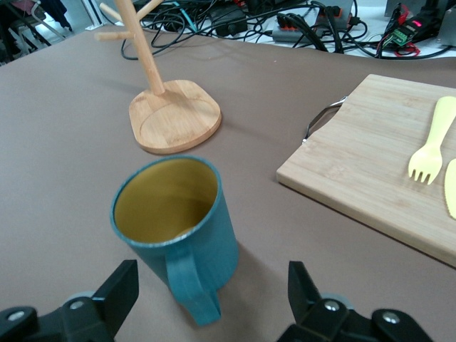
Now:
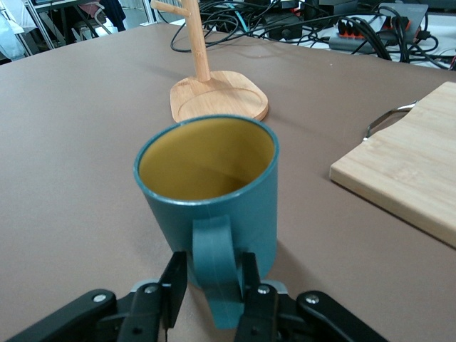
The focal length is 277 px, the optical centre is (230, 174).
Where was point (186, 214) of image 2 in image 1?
[158, 251]
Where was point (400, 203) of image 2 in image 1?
[330, 198]
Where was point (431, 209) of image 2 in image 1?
[353, 200]
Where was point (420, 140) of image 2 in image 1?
[347, 136]
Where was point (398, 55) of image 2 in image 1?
[333, 44]
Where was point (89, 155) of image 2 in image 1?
[63, 187]
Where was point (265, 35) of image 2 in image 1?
[212, 31]
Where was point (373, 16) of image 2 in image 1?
[308, 8]
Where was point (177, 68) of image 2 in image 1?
[131, 79]
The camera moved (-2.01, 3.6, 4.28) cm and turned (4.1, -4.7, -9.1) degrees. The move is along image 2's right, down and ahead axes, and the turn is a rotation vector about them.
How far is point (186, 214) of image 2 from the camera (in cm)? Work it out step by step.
Match in image 1: (158, 251)
Lens distortion: small
With the camera's turn undone = (158, 251) rotated by (-4.1, 4.7, 9.1) degrees = (168, 260)
Shift in y = 260 - 214 = 46 px
Pixels from centre = 260 - 174 = 86 px
Depth = (focal length * move down - pixels from centre * move ahead) / shift = (277 * 3.6 - 86 * 4.28) / 46 = (997.2 - 368.08) / 46 = 629.12 / 46 = 13.7 cm
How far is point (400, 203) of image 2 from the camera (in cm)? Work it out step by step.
Match in image 1: (330, 198)
Lens distortion: small
With the camera's turn undone = (330, 198) rotated by (-4.1, 4.7, 9.1) degrees = (351, 237)
Shift in x = 351 - 400 = -49 px
Pixels from centre = 351 - 230 = 121 px
Depth = (focal length * move right - pixels from centre * move ahead) / shift = (277 * (-2.01) - 121 * 4.28) / (-49) = (-556.77 - 517.88) / (-49) = -1074.65 / (-49) = 21.9 cm
